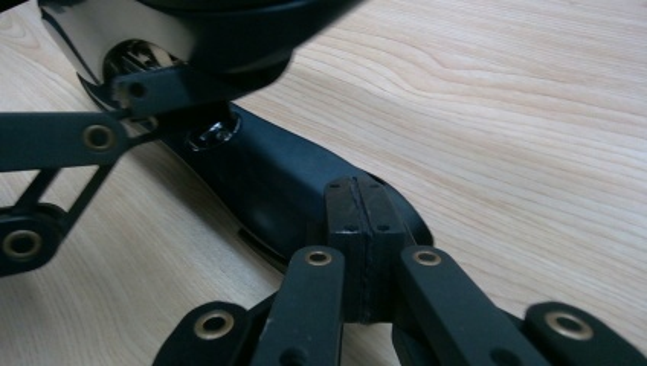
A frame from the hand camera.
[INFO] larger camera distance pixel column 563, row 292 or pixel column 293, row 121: pixel column 293, row 121
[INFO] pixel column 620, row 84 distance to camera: 0.159 meters
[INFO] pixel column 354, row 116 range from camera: 0.172 meters
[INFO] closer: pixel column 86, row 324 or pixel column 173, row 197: pixel column 86, row 324
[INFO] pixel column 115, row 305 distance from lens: 0.125 meters
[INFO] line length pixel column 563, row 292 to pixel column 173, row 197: 0.159 meters
